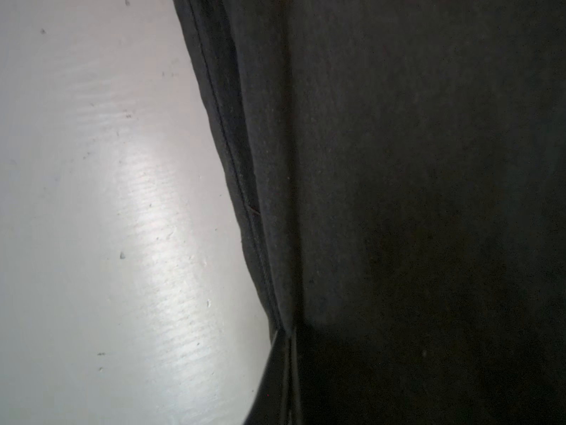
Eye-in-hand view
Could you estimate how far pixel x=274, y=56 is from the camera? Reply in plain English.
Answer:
I'd estimate 9.2 centimetres.
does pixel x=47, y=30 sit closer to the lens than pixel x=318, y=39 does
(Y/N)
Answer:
N.
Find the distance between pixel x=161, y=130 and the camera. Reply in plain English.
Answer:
12.2 centimetres, roughly.
